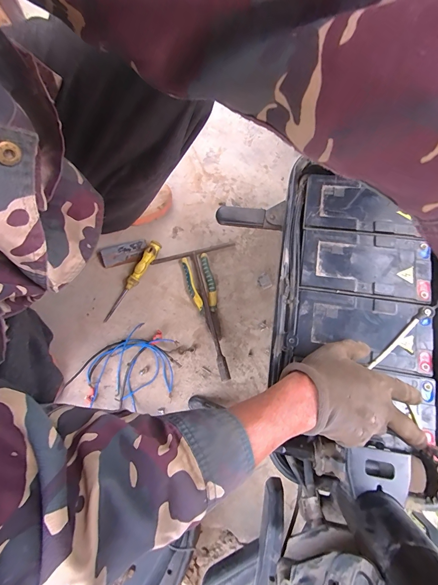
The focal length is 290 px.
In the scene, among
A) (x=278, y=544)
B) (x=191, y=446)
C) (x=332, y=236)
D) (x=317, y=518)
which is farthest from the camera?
(x=332, y=236)

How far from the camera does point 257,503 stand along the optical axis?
569 millimetres

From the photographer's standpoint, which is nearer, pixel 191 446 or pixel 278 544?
pixel 191 446

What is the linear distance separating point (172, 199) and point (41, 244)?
52.6 centimetres

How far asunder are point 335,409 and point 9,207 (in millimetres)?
345

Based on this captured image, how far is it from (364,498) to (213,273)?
0.47 metres

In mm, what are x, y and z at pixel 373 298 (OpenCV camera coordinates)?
(224, 9, 428)

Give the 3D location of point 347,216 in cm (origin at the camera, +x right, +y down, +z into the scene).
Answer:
(20.3, -12.0, 46.5)

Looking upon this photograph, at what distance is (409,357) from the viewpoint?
401mm

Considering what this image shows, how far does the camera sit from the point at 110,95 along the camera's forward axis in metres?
0.32

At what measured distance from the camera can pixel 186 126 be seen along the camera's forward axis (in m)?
0.35

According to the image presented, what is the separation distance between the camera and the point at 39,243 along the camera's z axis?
20.3cm

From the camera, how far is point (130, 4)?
129 millimetres

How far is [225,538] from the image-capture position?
566 millimetres

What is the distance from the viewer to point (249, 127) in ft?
2.56

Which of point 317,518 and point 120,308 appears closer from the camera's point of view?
point 317,518

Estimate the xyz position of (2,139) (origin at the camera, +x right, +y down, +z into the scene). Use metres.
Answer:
(-0.122, -0.086, 0.165)

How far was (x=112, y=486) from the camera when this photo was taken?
209 mm

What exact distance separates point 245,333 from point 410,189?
528mm

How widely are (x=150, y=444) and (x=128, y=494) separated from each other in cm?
3.7

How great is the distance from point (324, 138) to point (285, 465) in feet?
1.29

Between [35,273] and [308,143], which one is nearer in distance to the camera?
[308,143]

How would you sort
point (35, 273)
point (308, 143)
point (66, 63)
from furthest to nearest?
point (66, 63), point (35, 273), point (308, 143)
